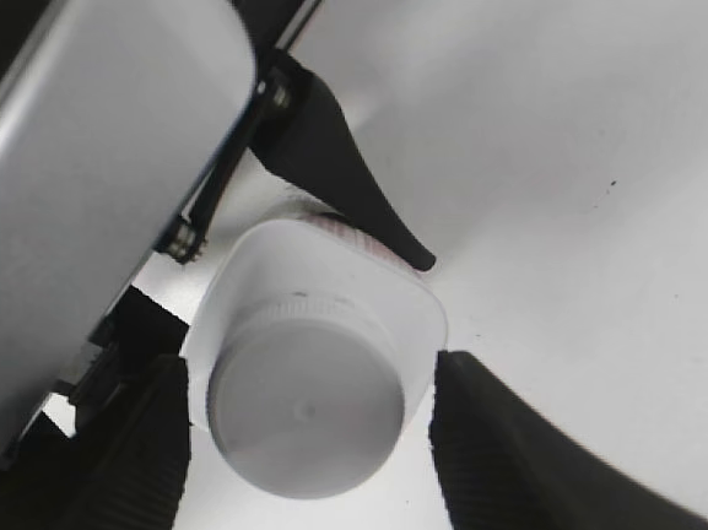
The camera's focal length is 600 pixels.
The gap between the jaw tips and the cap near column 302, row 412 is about 0.4 cm.
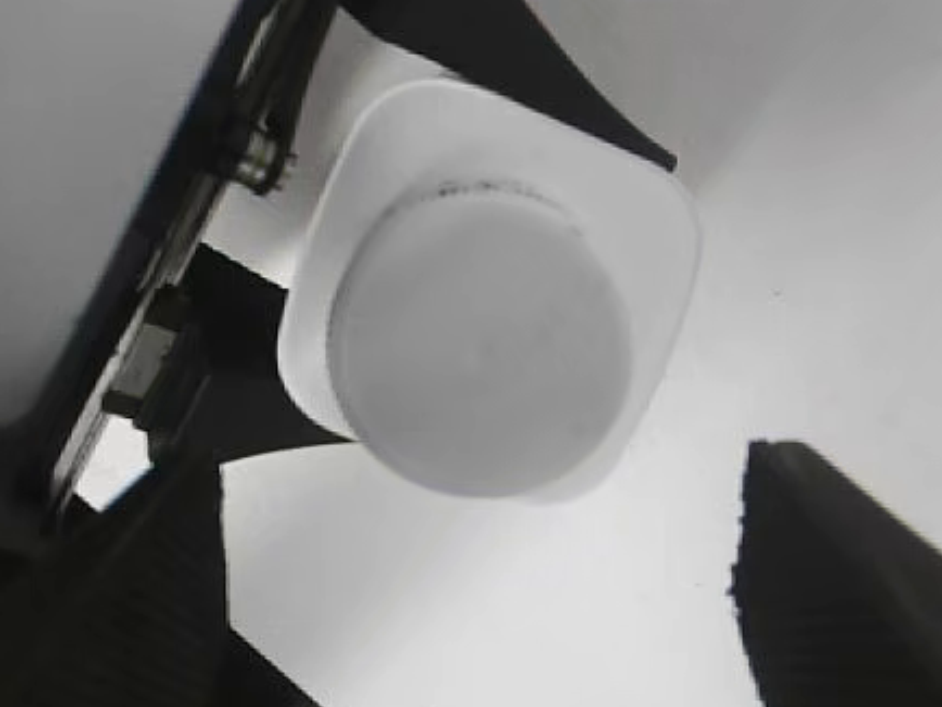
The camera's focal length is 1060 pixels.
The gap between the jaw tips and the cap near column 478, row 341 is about 2.8 cm.
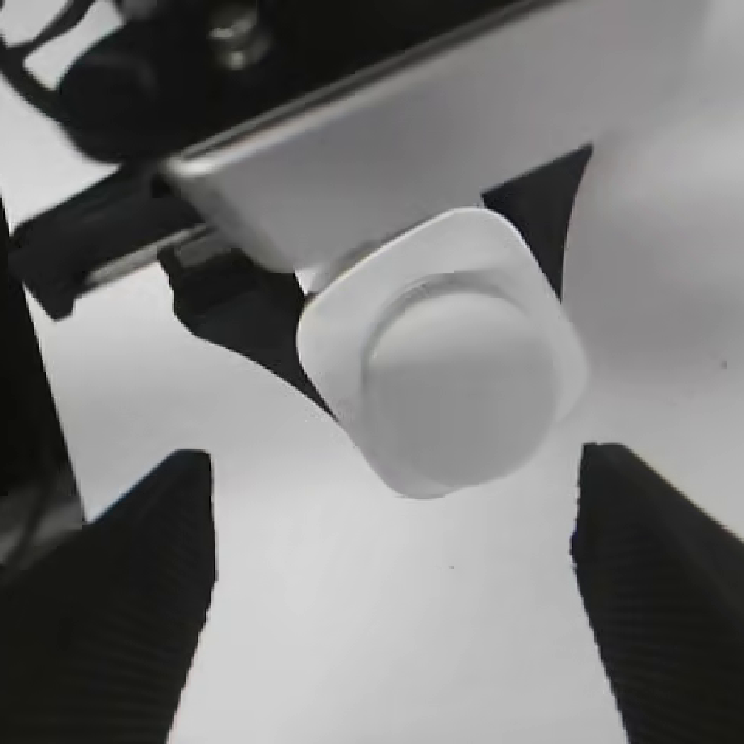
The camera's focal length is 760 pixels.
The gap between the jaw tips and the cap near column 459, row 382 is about 3.8 cm.
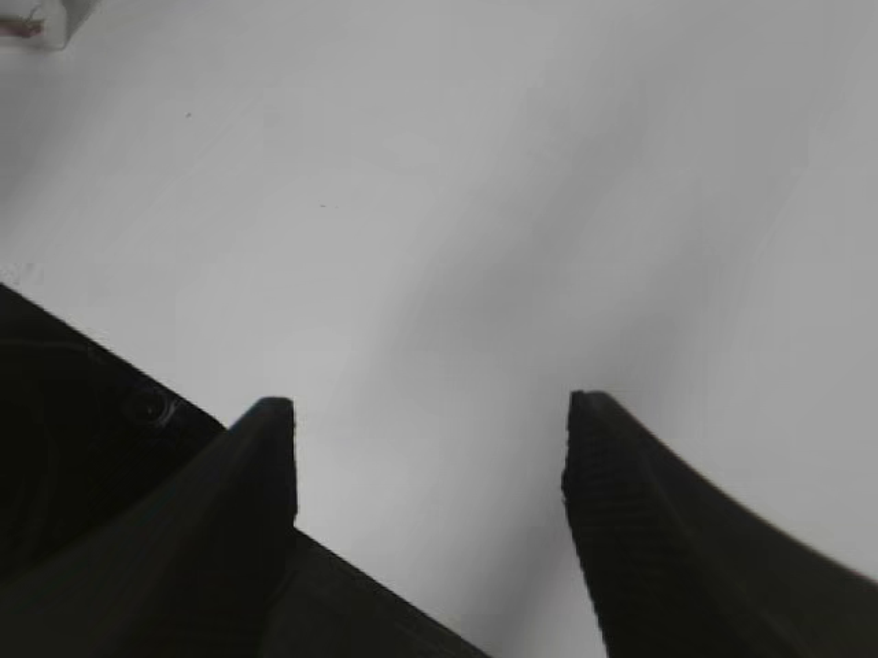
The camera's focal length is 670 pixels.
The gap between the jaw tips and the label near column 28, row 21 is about 39.7 cm.
